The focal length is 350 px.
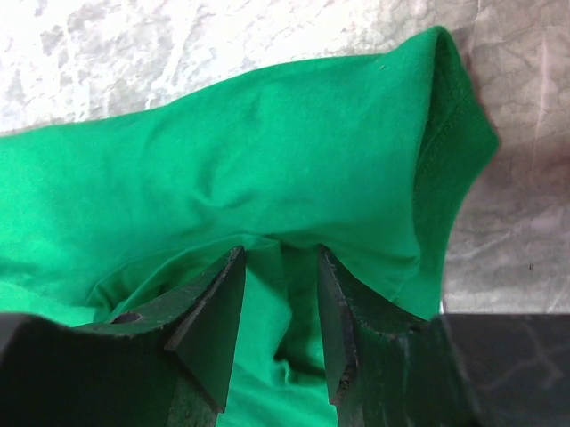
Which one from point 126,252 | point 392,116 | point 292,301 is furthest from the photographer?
point 126,252

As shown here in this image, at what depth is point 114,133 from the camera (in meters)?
0.167

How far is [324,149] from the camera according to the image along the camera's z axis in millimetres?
117

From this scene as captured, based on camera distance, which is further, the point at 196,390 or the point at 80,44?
the point at 80,44

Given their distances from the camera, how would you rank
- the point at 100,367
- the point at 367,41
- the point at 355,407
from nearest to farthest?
the point at 100,367
the point at 355,407
the point at 367,41

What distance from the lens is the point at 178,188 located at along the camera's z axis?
15.5 centimetres

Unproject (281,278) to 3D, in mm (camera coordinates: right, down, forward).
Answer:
(-5, 31, 162)

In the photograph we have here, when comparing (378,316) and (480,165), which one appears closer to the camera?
(378,316)

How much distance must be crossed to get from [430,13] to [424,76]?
1.24 inches

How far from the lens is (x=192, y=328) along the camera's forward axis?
0.075 metres

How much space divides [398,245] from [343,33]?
8.3cm

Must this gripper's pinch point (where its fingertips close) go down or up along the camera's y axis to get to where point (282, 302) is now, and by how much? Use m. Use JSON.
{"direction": "down", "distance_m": 0.024}

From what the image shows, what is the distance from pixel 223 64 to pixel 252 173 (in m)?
0.057

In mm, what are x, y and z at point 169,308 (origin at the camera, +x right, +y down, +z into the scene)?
(-29, 23, 82)

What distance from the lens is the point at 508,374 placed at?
1.18 inches

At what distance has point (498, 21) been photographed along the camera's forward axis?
11.1cm

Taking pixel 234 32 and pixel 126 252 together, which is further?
pixel 126 252

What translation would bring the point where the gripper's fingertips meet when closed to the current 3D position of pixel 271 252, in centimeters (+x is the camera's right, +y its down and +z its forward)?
(-0.4, 0.0, 0.9)

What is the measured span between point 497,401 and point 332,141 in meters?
0.095

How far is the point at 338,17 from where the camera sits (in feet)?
0.425

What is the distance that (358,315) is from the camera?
0.077m

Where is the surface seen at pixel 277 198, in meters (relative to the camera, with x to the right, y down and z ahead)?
(-0.006, -0.005, 0.136)

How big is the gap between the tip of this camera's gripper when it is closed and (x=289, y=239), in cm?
0.9

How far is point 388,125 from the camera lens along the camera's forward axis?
0.108 m

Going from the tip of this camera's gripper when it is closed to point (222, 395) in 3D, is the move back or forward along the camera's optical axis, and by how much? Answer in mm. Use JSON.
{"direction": "back", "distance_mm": 43}

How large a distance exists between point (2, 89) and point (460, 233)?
0.913ft

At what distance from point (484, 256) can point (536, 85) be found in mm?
64
